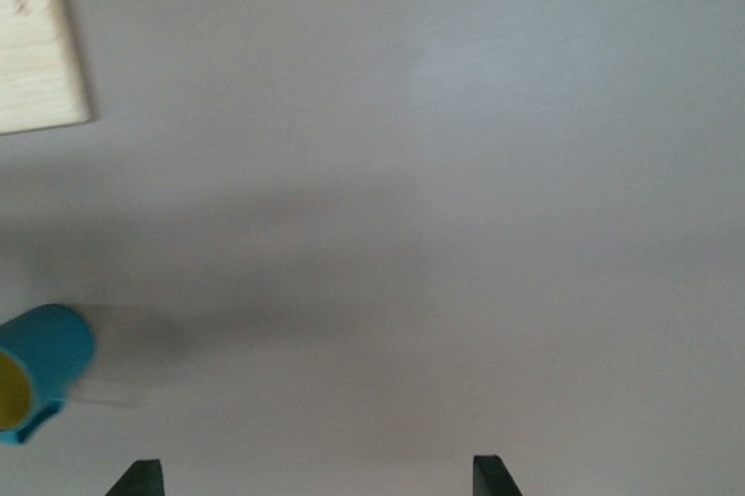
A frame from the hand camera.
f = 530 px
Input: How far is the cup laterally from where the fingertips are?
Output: Left 291 mm
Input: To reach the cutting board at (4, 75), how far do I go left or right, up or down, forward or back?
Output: Left 267 mm, then up 189 mm, then forward 281 mm
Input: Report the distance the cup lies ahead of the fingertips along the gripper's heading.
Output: Roughly 287 mm
